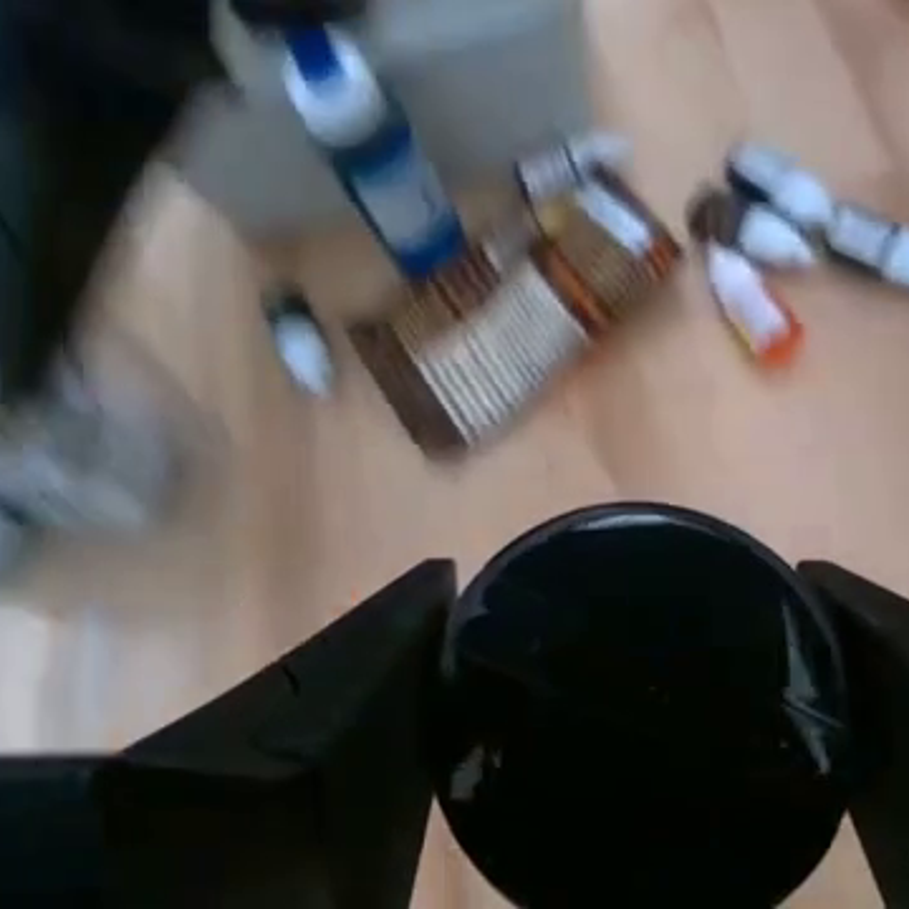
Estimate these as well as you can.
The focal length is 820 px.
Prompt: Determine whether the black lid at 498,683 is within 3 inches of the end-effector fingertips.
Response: Yes

